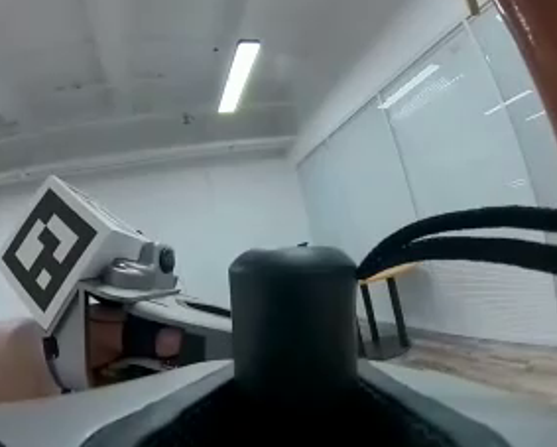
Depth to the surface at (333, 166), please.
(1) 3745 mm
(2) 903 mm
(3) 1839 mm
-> 1
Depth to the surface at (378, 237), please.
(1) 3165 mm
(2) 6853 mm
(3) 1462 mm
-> 1
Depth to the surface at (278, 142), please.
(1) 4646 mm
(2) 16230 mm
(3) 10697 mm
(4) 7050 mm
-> 1
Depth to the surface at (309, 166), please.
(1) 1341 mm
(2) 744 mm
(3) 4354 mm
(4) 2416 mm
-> 3
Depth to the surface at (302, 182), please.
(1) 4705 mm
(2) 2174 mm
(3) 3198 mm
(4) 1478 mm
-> 1
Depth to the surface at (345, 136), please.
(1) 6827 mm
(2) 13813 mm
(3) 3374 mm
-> 3
